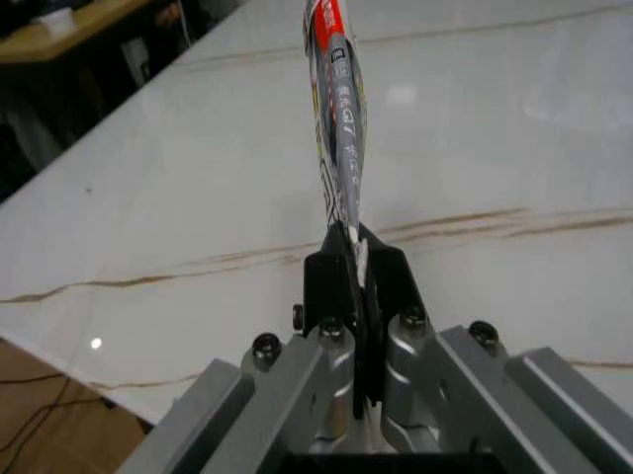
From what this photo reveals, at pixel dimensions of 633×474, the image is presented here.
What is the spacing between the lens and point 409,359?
0.288 ft

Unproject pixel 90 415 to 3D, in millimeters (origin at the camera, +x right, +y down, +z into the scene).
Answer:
(-787, 477, 1119)

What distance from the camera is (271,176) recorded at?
0.320m

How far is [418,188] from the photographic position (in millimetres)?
268

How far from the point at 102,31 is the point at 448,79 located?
1.338 meters

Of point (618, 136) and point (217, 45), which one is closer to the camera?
point (618, 136)

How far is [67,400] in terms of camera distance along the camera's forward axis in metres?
1.162

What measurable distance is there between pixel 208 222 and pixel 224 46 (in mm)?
397

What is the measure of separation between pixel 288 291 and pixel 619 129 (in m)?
0.293

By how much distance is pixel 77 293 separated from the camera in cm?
27.4

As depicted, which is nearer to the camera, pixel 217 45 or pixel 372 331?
pixel 372 331

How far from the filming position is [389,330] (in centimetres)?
9.1

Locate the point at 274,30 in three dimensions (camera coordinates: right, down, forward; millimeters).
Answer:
(-71, -290, 595)

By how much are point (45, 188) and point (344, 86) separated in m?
0.433

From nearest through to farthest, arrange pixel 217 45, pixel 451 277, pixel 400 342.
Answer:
pixel 400 342
pixel 451 277
pixel 217 45

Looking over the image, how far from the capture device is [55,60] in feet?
3.497

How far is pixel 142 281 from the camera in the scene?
267mm

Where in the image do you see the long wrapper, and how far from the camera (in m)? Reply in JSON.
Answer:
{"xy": [336, 110], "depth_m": 0.137}
